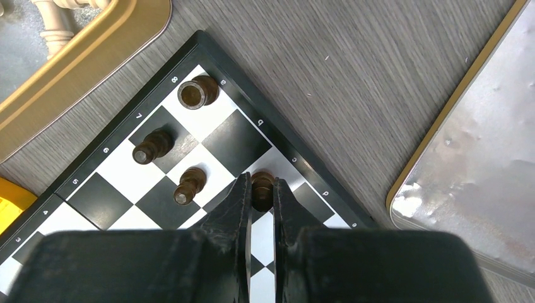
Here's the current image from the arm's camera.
(1) What is the position of the dark pawn expressed in the camera frame? Axes: x right, y down, z forward. Answer in millimetres.
Solution: (-64, -3, 148)
(2) In the camera's frame, with x right, y down, z forward, what is the (x, y, z) position of the silver lid in millimetres?
Solution: (147, 5, 189)
